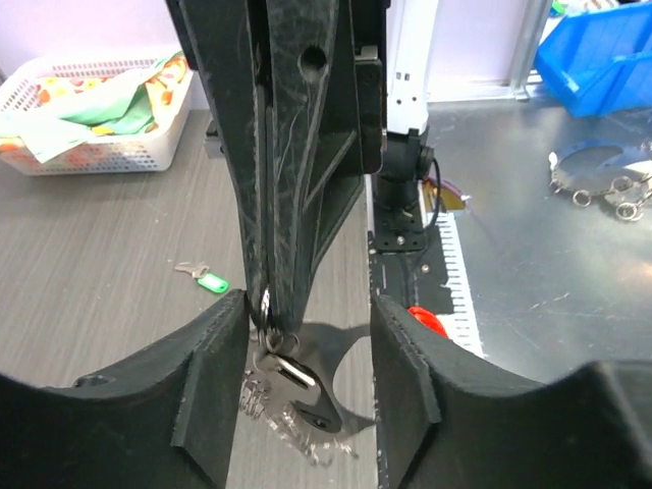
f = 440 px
Is pixel (37, 170) more distant from the camera than 0.4 meters? Return a boolean.

True

Is pixel (601, 253) more distant from the camera than 0.26 meters? Return a boolean.

True

Is pixel (167, 389) more distant from the camera than 0.1 meters? Return a boolean.

False

Is pixel (280, 144) more distant from the camera than 0.08 meters? Return a boolean.

True

Is pixel (538, 169) more distant from the camera than 0.37 meters? Return a boolean.

True

